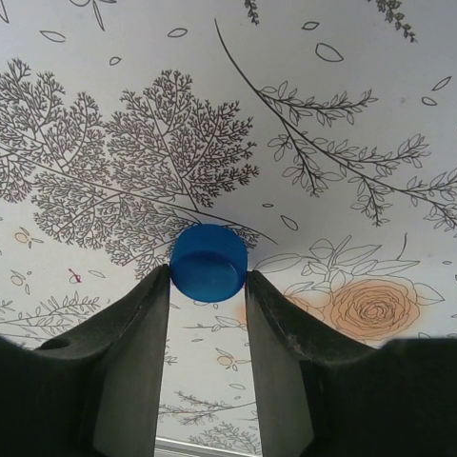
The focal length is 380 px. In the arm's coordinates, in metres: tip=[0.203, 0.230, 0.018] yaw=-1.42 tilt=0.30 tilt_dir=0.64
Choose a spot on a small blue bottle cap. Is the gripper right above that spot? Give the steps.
Small blue bottle cap: at (208, 266)
Where the gripper would land: (206, 275)
Offset right in the image ≈ 0.002 m
Offset up in the image ≈ 0.011 m
Image right, in the arm's axes = (cos(yaw), sin(yaw)) = (cos(-1.42), sin(-1.42)) = (0.150, -0.989)
Image up, in the arm's axes = (-sin(yaw), cos(yaw)) = (0.989, 0.150)
Move = offset right * image right + offset up * image up = 0.002 * (0.150, -0.989) + 0.011 * (0.989, 0.150) = (0.011, 0.000) m
Target = tip + move = (0.203, 0.230) + (0.011, 0.000) = (0.214, 0.230) m
Length of the move = sqrt(0.011^2 + 0.000^2) = 0.011 m
Lined up (within 0.02 m)? 0.011 < 0.02, so yes
